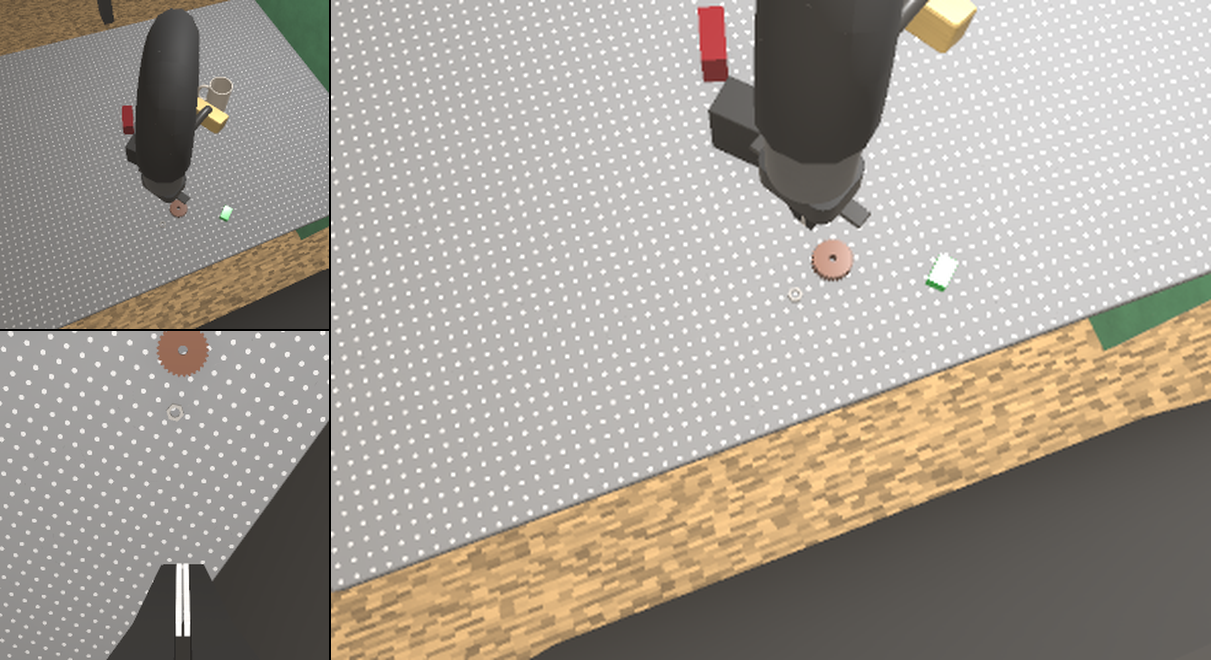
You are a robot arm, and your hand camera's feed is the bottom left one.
### For this image, determine the depth of the gear @ (178, 340).
(A) 20 cm (B) 37 cm
B

### Where along the depth axis is the nut @ (174, 417), counting from the camera?
(A) 72 cm (B) 41 cm
B

### Checking: how far is the point at (325, 618) from my camera right now?
(A) 55 cm (B) 105 cm
A

### camera to the point at (292, 518) distance pls
(A) 35 cm (B) 76 cm
B

### What's the depth of the point at (261, 553) in this frame?
(A) 11 cm (B) 81 cm (C) 21 cm (D) 41 cm
B

